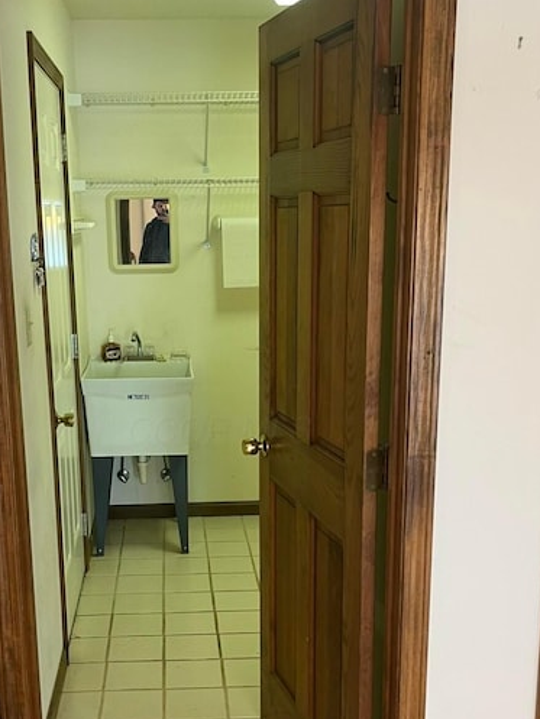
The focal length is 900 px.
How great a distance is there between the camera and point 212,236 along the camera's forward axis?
15.0 ft

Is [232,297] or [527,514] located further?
[232,297]

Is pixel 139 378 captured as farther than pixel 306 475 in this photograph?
Yes

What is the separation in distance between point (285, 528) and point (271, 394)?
15.1 inches

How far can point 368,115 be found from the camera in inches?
73.2

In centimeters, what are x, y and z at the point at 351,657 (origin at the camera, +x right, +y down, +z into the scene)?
(19, 69, 204)

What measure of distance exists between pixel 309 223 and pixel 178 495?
233 centimetres

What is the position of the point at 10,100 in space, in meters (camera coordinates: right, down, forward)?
(-0.70, -0.69, 2.44)

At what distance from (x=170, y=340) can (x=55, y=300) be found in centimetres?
135

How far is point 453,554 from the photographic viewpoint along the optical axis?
187 centimetres

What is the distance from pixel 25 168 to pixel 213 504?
100 inches

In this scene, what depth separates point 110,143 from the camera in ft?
14.5

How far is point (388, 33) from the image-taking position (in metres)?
1.83

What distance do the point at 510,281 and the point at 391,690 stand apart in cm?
90

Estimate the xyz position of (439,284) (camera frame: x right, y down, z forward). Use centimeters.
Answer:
(33, -14, 177)

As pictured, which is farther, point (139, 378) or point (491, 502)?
point (139, 378)

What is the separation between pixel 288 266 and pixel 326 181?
342mm

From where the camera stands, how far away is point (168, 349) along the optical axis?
15.1 feet

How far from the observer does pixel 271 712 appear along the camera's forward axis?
8.70 ft

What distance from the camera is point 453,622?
1.89m

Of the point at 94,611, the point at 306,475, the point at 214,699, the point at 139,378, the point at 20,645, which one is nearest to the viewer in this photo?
the point at 20,645

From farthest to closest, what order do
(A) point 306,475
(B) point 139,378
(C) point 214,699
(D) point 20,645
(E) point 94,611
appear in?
1. (B) point 139,378
2. (E) point 94,611
3. (C) point 214,699
4. (A) point 306,475
5. (D) point 20,645

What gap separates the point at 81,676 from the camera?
302 cm
